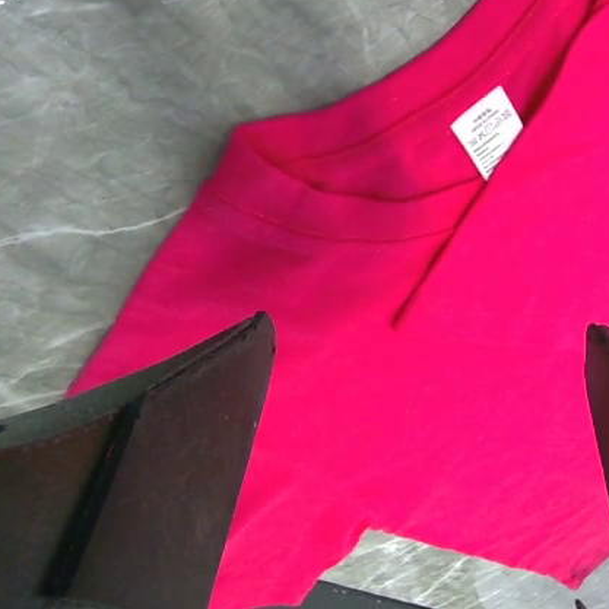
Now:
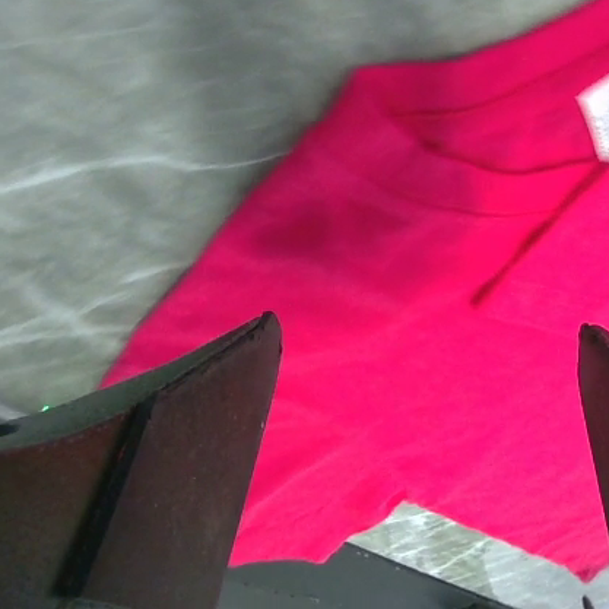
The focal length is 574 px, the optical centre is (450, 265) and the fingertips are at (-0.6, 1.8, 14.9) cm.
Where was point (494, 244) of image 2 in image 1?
[400, 267]
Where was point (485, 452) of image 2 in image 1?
[440, 468]
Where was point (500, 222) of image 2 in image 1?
[401, 246]
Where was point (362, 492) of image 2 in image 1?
[325, 526]
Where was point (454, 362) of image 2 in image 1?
[388, 384]
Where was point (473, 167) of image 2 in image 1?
[364, 199]
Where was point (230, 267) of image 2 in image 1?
[149, 321]
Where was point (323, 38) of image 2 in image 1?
[202, 104]
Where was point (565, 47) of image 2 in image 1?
[427, 85]
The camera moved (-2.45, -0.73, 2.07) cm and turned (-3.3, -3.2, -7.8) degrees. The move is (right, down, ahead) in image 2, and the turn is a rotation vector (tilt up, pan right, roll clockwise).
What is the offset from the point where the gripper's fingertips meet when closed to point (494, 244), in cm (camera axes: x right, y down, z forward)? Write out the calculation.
In image 1: (400, 267)
Lens distortion: small
With the camera's turn undone = (400, 267) rotated by (3.3, 3.2, 7.8) degrees = (434, 229)
Disparity in x = 434 - 494 = -60 px
Pixels from centre = 434 - 450 = -16 px
Depth = (focal length * move right - pixels from centre * move ahead) / disparity = (574 * (-2.45) - (-16) * 2.07) / (-60) = (-1406.3 - (-33.12)) / (-60) = -1373.18 / (-60) = 22.9 cm
Right of the camera = (x - centre x) * depth / focal length = (494 - 450) * 22.9 / 574 = 1.8 cm
Down from the camera = (y - centre y) * depth / focal length = (244 - 265) * 22.9 / 574 = -0.8 cm
Offset = (right, down, depth) - fingertips = (1.8, -0.8, 22.9) - (-0.6, 1.8, 14.9) = (2.4, -2.6, 8.0) cm
Between the fingers? no
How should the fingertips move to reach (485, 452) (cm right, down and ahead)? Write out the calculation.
In image 1: (440, 468)
Lens distortion: small
With the camera's turn undone = (440, 468) rotated by (3.3, 3.2, 7.8) degrees = (447, 430)
Disparity in x = 447 - 485 = -38 px
Pixels from centre = 447 - 450 = -3 px
Depth = (focal length * move right - pixels from centre * move ahead) / disparity = (574 * (-2.45) - (-3) * 2.07) / (-38) = (-1406.3 - (-6.21)) / (-38) = -1400.09 / (-38) = 36.8 cm
Right of the camera = (x - centre x) * depth / focal length = (485 - 450) * 36.8 / 574 = 2.2 cm
Down from the camera = (y - centre y) * depth / focal length = (452 - 265) * 36.8 / 574 = 12.0 cm
Offset = (right, down, depth) - fingertips = (2.2, 12.0, 36.8) - (-0.6, 1.8, 14.9) = (2.8, 10.2, 21.9) cm
Between the fingers? no
